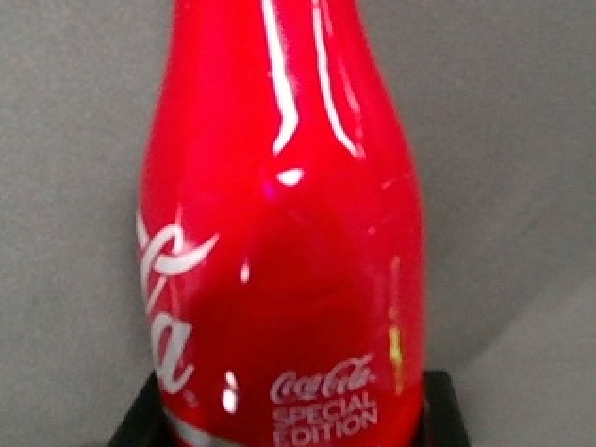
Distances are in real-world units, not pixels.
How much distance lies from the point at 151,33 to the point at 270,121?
0.046 metres

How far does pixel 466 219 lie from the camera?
0.156m

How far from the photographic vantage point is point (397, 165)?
11.3cm

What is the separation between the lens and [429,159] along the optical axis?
15.0 centimetres

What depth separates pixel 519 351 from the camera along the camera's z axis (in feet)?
0.553

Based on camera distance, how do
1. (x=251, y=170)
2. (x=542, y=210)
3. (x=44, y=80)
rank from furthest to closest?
(x=542, y=210), (x=44, y=80), (x=251, y=170)

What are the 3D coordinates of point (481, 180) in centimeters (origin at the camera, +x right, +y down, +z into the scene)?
(3.9, -0.9, 15.3)

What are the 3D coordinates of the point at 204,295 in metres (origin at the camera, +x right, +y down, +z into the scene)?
(-0.014, 0.010, 0.109)

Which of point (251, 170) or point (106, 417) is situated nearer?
point (251, 170)

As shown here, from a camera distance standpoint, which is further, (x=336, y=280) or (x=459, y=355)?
(x=459, y=355)

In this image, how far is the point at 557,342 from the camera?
0.169 meters

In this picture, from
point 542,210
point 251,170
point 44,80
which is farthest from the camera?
point 542,210

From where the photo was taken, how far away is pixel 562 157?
0.153 m

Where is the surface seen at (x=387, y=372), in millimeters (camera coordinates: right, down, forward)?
(14, 24, 118)

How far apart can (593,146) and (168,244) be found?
3.75 inches

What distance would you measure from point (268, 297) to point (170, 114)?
0.101ft

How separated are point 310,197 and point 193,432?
1.74 inches

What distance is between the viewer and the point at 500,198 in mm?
155

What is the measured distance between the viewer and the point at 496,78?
0.145 metres

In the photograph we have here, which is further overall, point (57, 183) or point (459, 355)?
point (459, 355)

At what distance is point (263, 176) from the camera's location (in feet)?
0.339

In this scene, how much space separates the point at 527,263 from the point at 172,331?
8.4cm

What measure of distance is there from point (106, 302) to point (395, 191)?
71 millimetres
